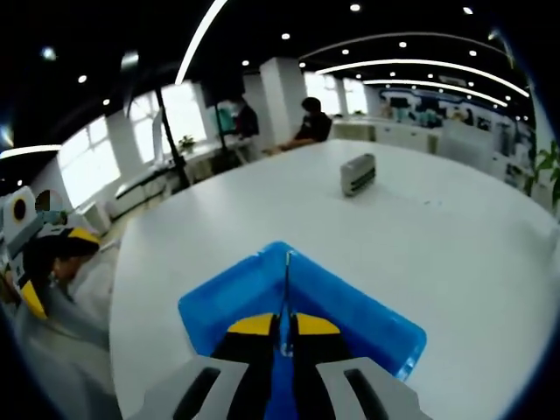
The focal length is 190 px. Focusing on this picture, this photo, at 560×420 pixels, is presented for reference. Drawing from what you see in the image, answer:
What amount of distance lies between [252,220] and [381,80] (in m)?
6.767

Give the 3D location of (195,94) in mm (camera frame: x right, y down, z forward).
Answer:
(-1874, -2773, 2946)

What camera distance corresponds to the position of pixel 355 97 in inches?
191.07

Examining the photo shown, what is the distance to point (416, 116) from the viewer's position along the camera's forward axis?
329.2cm

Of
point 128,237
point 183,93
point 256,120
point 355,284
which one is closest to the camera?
point 355,284

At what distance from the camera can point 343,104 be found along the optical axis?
4.773 m

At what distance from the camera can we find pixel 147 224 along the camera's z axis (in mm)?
441

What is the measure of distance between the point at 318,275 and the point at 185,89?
4.434m

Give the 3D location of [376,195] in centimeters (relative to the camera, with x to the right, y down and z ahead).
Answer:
(19.8, -6.0, 35.3)

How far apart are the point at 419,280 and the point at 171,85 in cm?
456.9

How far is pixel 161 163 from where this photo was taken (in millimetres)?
605

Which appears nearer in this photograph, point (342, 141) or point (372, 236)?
point (372, 236)

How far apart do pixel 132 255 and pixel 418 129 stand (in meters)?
2.866

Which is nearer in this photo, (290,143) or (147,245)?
(147,245)

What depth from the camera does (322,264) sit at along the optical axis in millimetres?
226

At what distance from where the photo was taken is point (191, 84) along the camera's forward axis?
2778 millimetres

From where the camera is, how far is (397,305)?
152 millimetres

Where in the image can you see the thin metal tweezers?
(287,276)

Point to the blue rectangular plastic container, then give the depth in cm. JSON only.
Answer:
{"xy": [385, 331], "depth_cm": 10.4}
